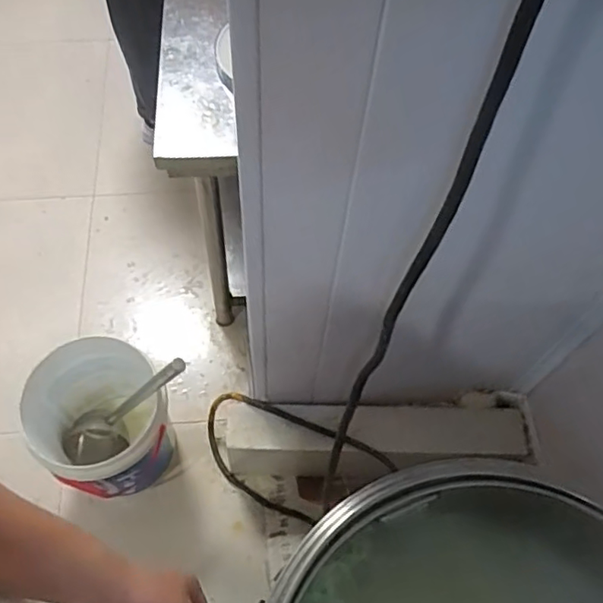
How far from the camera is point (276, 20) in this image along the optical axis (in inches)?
20.70

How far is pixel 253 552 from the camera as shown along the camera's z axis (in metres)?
1.388

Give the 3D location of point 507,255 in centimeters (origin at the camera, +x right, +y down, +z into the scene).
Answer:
(29.3, -6.5, 85.1)

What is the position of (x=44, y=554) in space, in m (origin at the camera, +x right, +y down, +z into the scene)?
(-0.211, 0.207, 0.461)

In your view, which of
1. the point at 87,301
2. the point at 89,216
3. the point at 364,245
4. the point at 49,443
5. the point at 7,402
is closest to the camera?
the point at 364,245

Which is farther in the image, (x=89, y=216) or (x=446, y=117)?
(x=89, y=216)

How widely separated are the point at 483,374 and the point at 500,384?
0.220ft

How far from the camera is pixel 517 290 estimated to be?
961 mm

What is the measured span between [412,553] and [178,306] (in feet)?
3.736

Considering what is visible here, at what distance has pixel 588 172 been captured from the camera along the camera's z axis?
0.703 m

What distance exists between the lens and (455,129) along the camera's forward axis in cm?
61.3

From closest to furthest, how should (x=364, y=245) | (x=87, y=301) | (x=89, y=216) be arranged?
(x=364, y=245) < (x=87, y=301) < (x=89, y=216)

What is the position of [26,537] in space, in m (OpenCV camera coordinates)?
(-0.222, 0.191, 0.453)

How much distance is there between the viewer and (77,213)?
1.934 m

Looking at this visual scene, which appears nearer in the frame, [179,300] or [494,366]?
[494,366]

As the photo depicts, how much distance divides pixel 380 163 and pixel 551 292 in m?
0.458

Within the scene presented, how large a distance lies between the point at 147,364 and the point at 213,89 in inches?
24.36

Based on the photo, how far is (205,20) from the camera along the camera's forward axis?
1177 millimetres

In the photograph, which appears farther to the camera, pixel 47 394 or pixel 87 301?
pixel 87 301

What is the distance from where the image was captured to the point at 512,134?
64.5 centimetres

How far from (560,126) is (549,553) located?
0.538 m

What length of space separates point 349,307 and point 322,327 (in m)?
0.088

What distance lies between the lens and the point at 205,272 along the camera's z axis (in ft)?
5.915
